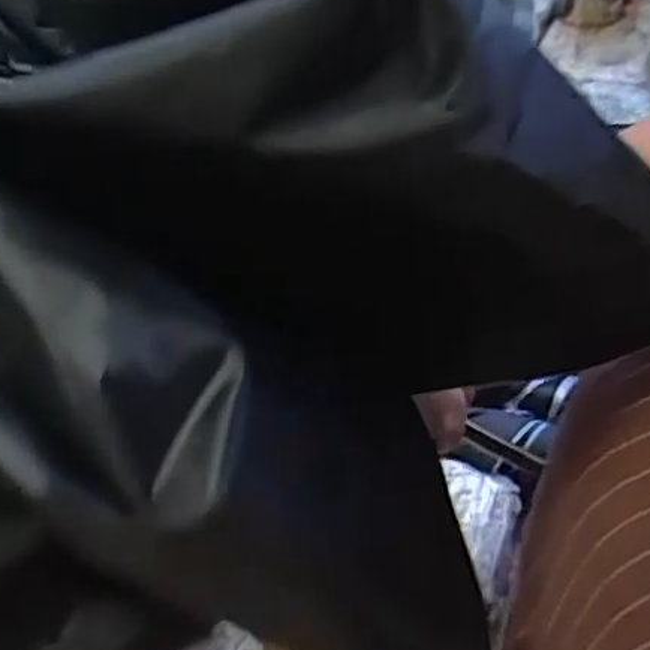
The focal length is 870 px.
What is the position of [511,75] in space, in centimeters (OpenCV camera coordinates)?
(4.4, -5.9, 19.9)

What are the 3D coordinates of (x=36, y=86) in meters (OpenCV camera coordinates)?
(-0.064, -0.053, 0.199)

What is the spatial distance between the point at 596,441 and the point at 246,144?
6.23 inches

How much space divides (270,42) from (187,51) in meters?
0.02

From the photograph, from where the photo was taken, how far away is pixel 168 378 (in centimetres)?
19.4

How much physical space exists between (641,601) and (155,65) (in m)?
0.19

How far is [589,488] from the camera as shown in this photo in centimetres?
27.4

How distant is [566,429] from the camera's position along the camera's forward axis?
1.005 ft

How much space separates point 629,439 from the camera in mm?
264

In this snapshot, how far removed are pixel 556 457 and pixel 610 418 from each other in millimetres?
38

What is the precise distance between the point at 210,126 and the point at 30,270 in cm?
5.0

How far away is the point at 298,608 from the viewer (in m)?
0.27

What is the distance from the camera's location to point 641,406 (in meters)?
0.27

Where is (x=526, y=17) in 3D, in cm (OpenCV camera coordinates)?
(22.4, -34.3, 93.4)

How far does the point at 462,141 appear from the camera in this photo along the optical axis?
0.20m

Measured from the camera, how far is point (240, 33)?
7.19 inches

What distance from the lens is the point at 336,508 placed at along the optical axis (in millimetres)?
277
